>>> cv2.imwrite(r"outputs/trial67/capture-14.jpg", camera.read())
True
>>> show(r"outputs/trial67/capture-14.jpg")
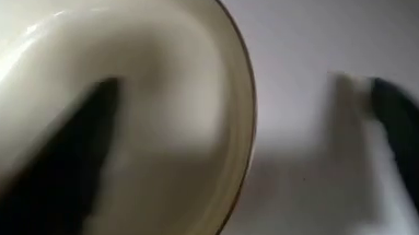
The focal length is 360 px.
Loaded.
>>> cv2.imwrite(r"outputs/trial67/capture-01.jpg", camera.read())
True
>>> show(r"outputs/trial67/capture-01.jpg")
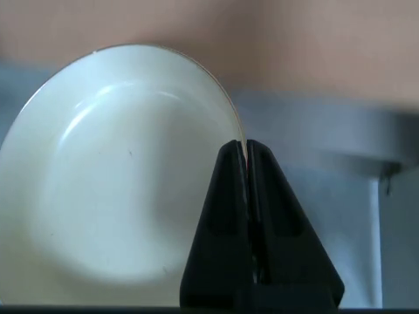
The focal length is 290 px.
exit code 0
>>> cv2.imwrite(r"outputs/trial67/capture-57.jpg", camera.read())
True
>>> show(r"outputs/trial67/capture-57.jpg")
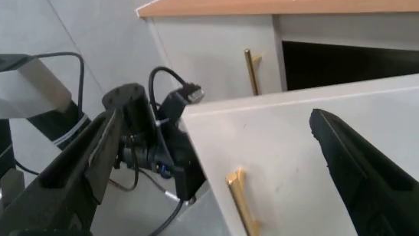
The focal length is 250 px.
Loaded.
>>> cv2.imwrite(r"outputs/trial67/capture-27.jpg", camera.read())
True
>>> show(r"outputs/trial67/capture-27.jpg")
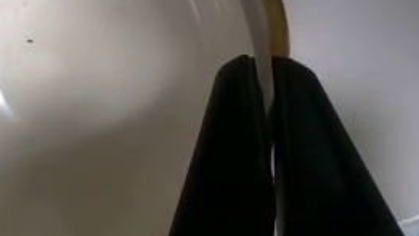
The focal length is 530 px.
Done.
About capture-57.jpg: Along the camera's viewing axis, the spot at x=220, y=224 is 95.3 centimetres out.
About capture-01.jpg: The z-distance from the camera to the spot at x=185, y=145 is 15.9 centimetres.
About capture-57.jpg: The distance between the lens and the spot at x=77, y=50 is 62.2 centimetres.
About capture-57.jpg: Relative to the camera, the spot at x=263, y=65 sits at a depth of 46.0 centimetres.
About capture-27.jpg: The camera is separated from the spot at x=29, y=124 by 18.2 centimetres.
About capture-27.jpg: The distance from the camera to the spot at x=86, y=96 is 17.8 centimetres.
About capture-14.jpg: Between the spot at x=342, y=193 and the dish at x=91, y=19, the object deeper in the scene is the dish at x=91, y=19.
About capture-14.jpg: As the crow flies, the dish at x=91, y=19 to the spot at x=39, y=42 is 2.9 centimetres.
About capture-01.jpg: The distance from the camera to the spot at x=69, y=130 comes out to 17.8 centimetres.
